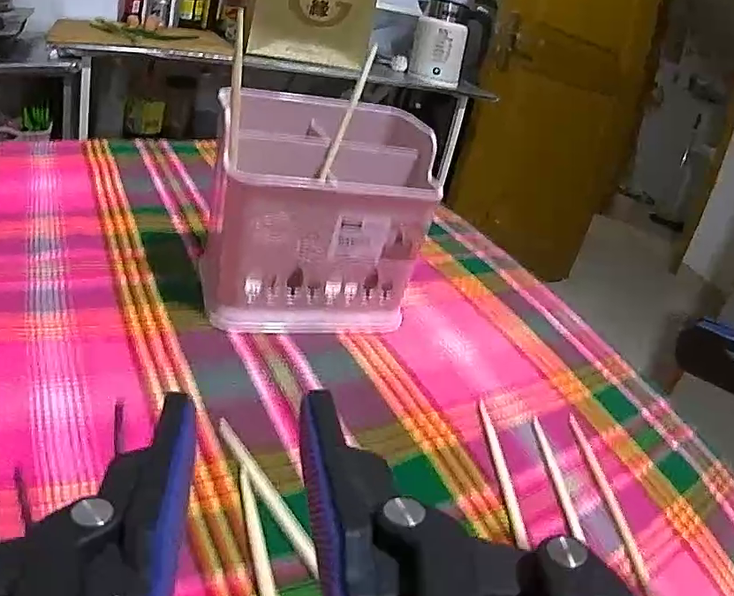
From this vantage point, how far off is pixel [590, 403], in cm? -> Roughly 39.3 cm from the viewpoint.
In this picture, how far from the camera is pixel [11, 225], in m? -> It's 0.382 m away.
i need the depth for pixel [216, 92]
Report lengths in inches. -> Depth: 57.3 in.
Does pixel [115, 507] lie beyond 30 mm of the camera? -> yes
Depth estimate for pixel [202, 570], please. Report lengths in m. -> About 0.212 m.
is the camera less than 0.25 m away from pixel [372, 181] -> no
